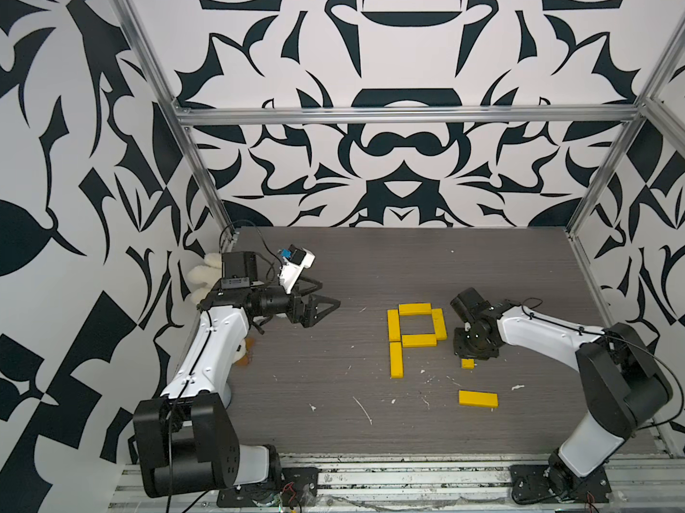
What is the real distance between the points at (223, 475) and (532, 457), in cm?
66.9
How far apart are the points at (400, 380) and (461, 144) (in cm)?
67.3
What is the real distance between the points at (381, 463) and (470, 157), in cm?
84.4
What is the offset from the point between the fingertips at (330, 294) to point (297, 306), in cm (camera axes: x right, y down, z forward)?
-5.1, 1.8, -8.6
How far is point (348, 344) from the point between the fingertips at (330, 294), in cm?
22.1
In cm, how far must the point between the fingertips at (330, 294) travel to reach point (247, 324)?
22.4
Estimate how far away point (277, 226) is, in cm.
125.5
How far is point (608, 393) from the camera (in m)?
0.469
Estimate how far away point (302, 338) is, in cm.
97.0
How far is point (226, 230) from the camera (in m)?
1.245
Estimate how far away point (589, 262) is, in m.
1.207
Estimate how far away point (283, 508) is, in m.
0.702
